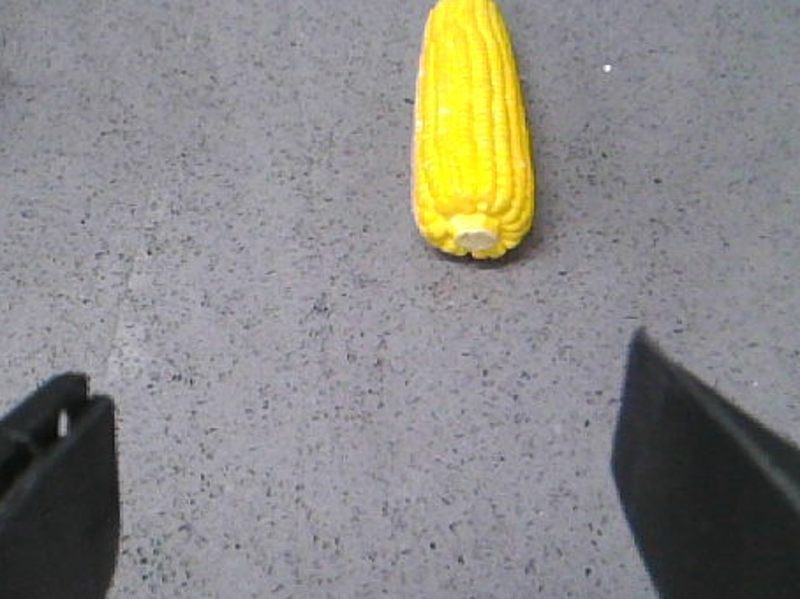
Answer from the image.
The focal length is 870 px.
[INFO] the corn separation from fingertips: 24.9 cm.
